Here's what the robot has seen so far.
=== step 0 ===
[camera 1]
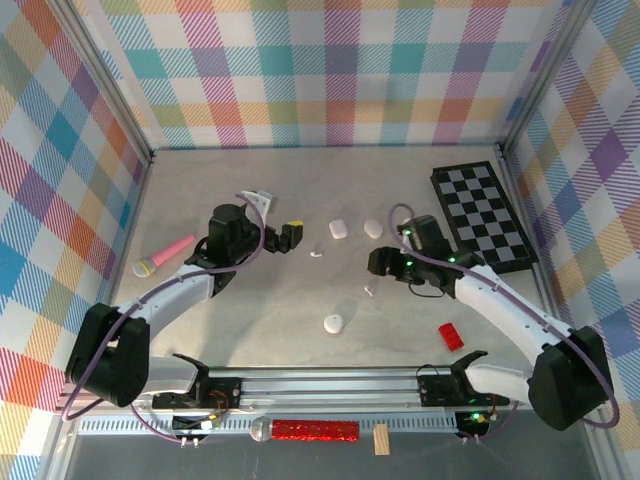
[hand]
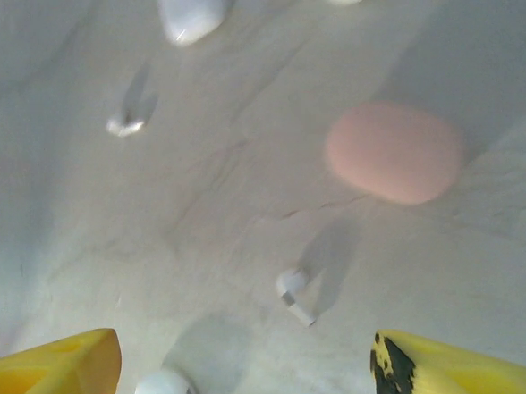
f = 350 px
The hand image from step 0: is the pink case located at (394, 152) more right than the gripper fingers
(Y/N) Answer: Y
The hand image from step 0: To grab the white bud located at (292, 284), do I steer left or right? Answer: Looks like right.
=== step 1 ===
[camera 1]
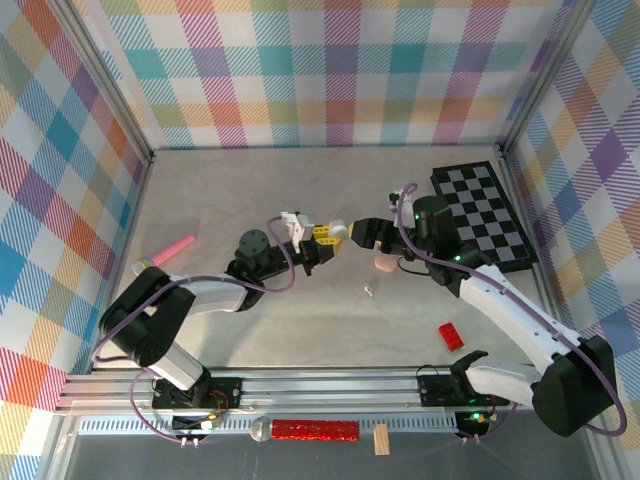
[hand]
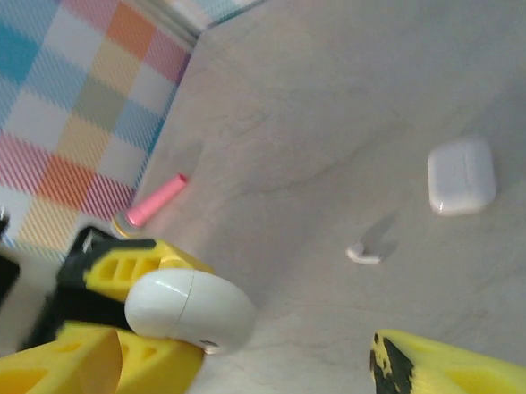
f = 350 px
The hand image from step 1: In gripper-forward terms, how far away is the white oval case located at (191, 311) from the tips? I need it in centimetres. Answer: It's 2.3 cm.
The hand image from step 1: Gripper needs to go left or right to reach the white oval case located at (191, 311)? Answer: I'd say left.
